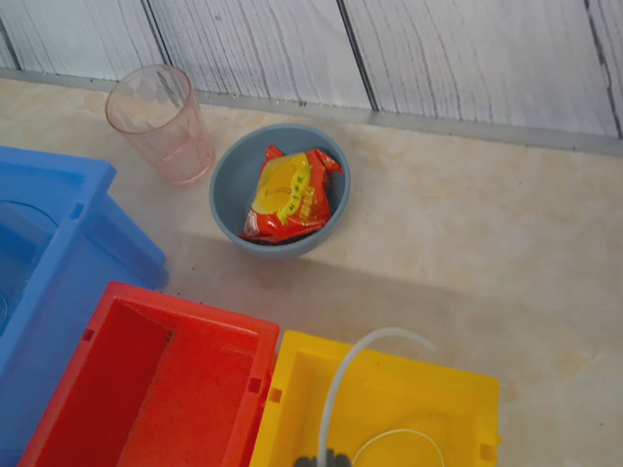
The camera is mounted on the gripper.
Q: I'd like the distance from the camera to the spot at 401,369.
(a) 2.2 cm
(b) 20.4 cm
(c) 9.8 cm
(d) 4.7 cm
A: (b) 20.4 cm
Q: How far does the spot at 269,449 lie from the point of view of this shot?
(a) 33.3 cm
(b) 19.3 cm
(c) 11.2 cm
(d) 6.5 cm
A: (b) 19.3 cm
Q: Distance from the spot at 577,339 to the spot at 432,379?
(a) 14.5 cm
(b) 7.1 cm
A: (a) 14.5 cm
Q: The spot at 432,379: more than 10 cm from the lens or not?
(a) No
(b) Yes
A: (b) Yes
